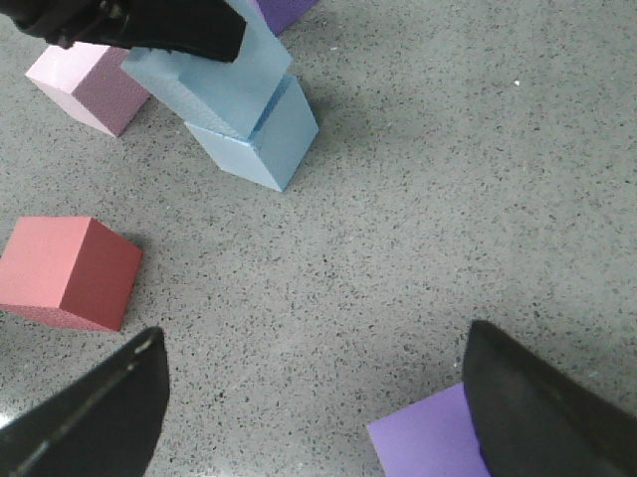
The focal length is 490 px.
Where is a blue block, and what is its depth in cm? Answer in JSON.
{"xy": [266, 159], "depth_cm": 33.0}
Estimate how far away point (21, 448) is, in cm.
6.8
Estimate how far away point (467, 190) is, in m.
0.33
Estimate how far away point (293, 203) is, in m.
0.36
